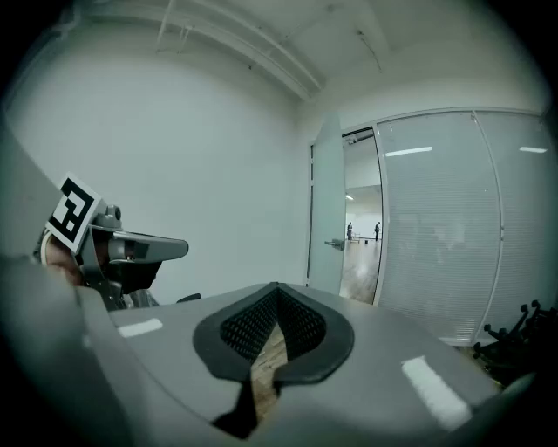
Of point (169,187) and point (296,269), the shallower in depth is point (169,187).
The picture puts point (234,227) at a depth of 1.24 m.
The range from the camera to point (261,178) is 1.44 m.
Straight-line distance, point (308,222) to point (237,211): 0.90 m.
